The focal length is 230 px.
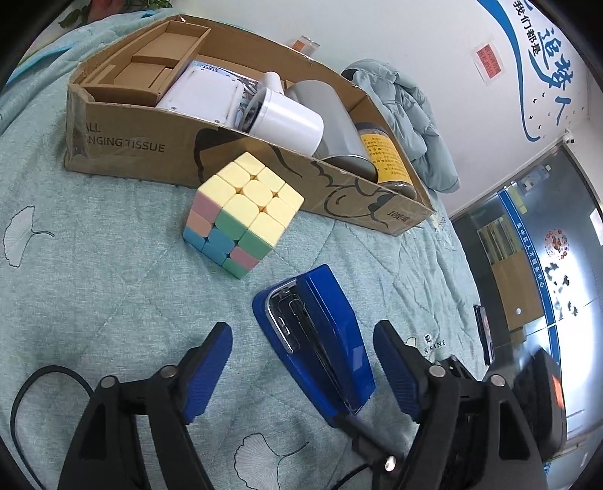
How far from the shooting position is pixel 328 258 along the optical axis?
23.8 cm

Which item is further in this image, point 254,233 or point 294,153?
point 294,153

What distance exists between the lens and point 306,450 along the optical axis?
135 mm

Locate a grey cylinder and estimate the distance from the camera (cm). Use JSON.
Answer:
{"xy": [331, 113], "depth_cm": 20.6}

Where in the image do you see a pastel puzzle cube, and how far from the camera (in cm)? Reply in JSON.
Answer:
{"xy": [244, 213], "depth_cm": 13.5}

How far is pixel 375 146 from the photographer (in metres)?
0.250

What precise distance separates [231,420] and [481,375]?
54.1 centimetres

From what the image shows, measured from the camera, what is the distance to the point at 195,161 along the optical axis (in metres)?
0.155

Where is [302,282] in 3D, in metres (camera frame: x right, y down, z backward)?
(0.001, 0.014, -0.153)

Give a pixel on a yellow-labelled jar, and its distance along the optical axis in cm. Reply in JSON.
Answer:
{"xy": [380, 154], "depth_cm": 24.6}

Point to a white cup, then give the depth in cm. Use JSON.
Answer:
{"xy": [290, 120], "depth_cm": 15.3}

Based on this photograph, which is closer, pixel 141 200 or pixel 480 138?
pixel 141 200

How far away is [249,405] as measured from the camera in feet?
0.439

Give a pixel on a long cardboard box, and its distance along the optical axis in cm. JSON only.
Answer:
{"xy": [150, 147], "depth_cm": 12.8}

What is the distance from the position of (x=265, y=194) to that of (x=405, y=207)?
0.200m

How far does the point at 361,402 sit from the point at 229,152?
21.5 centimetres

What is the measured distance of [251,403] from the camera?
0.444 ft

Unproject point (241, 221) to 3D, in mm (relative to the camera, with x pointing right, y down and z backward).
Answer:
(-35, -23, -132)

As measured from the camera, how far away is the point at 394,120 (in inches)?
19.64

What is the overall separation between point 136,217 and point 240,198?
0.287ft

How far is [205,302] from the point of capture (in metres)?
0.150

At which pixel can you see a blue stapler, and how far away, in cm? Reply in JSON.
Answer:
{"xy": [320, 339], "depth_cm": 15.8}

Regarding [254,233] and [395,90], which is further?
[395,90]
